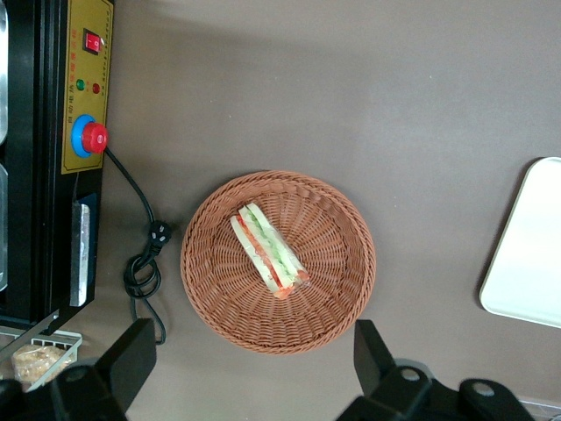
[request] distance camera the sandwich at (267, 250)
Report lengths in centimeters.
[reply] About 46.7 cm
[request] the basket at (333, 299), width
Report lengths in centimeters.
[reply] About 29.5 cm
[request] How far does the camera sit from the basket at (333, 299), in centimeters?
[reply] About 56.2 cm
